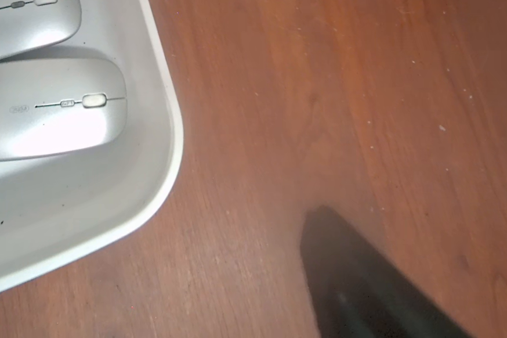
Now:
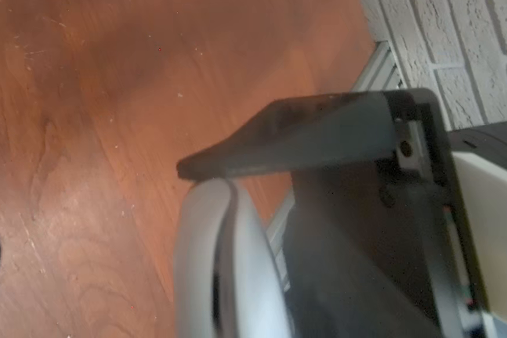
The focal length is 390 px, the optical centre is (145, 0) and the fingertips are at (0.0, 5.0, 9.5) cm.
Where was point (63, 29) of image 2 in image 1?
[335, 33]
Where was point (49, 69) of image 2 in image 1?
[321, 60]
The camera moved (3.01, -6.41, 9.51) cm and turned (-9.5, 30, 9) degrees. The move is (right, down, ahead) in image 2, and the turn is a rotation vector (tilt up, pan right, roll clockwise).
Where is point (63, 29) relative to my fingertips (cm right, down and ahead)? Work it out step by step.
Same point in image 1: (335, 33)
Lens distortion: small
Corrected for the turn = (335, 33) rotated by (9.5, -30, -9) degrees = (116, -45)
Parallax in y = -45 - 29 = -74 px
Pixels from centre = -45 - 0 = -45 px
Depth = (focal length * move down - pixels from centre * move ahead) / parallax = (390 * (-6.41) - (-45) * 9.51) / (-74) = (-2499.9 - (-427.95)) / (-74) = -2071.95 / (-74) = 28.0 cm
Right of the camera = (x - centre x) * depth / focal length = (63 - 145) * 28.0 / 390 = -5.9 cm
Down from the camera = (y - centre y) * depth / focal length = (29 - 0) * 28.0 / 390 = 2.1 cm
From the fingertips = (right, down, depth) - fingertips = (-5.9, 2.1, 28.0) - (0.0, 5.0, 9.5) = (-5.9, -2.9, 18.5) cm
If I closed now, would that point be between the fingertips? no
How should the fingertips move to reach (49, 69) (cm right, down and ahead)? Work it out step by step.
Same point in image 1: (321, 60)
Lens distortion: small
Corrected for the turn = (321, 60) rotated by (9.5, -30, -9) degrees = (107, -19)
Parallax in y = -19 - 69 = -88 px
Pixels from centre = -19 - 0 = -19 px
Depth = (focal length * move down - pixels from centre * move ahead) / parallax = (390 * (-6.41) - (-19) * 9.51) / (-88) = (-2499.9 - (-180.69)) / (-88) = -2319.21 / (-88) = 26.4 cm
Right of the camera ≈ -6.5 cm
Down from the camera ≈ 4.4 cm
From the fingertips = (right, down, depth) - fingertips = (-6.5, 4.4, 26.4) - (0.0, 5.0, 9.5) = (-6.5, -0.6, 16.9) cm
If I closed now, would that point be between the fingertips? no
